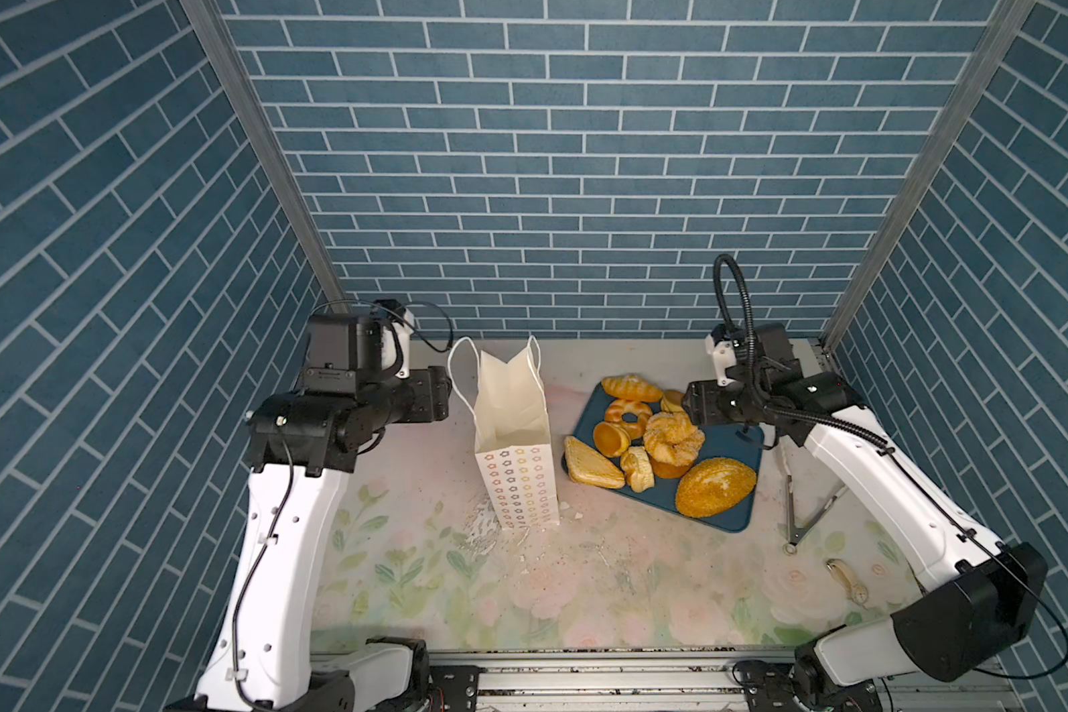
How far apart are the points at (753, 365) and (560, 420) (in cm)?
55.4
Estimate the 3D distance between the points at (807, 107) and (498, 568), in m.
0.978
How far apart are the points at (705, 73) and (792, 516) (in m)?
0.797
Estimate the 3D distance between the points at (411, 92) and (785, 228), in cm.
77.0
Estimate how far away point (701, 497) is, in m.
0.915
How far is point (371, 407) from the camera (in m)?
0.478
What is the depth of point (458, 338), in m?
0.720
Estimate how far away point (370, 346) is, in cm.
49.6
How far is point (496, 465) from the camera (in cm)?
74.9
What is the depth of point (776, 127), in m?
0.884
